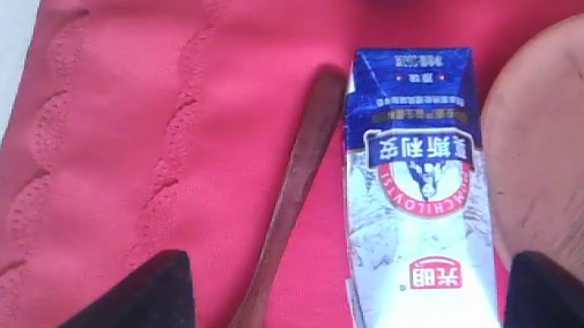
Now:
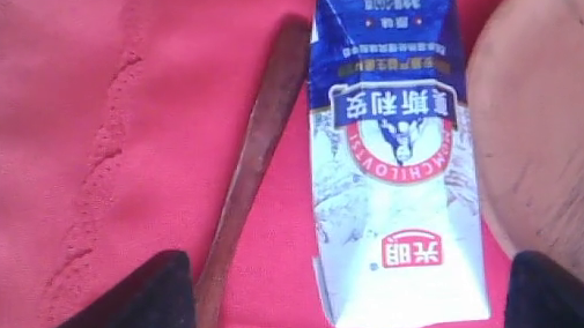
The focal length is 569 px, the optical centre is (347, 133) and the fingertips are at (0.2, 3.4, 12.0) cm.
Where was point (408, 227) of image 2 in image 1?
[432, 254]
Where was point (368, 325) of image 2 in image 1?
out of view
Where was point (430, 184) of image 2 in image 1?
[451, 218]
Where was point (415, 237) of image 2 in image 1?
[438, 263]
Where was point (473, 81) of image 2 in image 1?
[487, 127]
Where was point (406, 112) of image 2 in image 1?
[431, 155]
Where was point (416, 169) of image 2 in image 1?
[440, 204]
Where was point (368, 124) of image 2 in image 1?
[398, 164]
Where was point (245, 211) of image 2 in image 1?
[286, 237]
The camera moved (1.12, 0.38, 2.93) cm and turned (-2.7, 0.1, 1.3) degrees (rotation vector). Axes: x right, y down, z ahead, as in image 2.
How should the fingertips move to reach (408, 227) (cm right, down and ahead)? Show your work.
Same point in image 1: (432, 254)
Lens distortion: small
With the camera's turn undone = (432, 254) rotated by (2.7, -0.1, -1.3) degrees = (433, 224)
Parallax in x = 433 - 408 = 25 px
Pixels from centre = 433 - 347 = 86 px
Depth = (focal length * move right - pixels from centre * move ahead) / parallax = (569 * 1.12 - 86 * 2.93) / 25 = (637.28 - 251.98) / 25 = 385.3 / 25 = 15.4 cm
Right of the camera = (x - centre x) * depth / focal length = (408 - 347) * 15.4 / 569 = 1.7 cm
Down from the camera = (y - centre y) * depth / focal length = (227 - 133) * 15.4 / 569 = 2.5 cm
Offset = (right, down, depth) - fingertips = (1.7, 2.5, 15.4) - (0.2, 3.4, 12.0) = (1.5, -0.9, 3.4) cm
If I closed now, would that point be between the fingertips? no
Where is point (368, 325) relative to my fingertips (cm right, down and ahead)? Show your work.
Same point in image 1: out of view, so can't triangulate
Depth: about 15.8 cm
Right of the camera = (x - centre x) * depth / focal length = (368 - 347) * 15.8 / 569 = 0.6 cm
Down from the camera = (y - centre y) * depth / focal length = (325 - 133) * 15.8 / 569 = 5.3 cm
Offset = (right, down, depth) - fingertips = (0.6, 5.3, 15.8) - (0.2, 3.4, 12.0) = (0.4, 1.9, 3.8) cm
If I closed now, would that point be between the fingertips? no
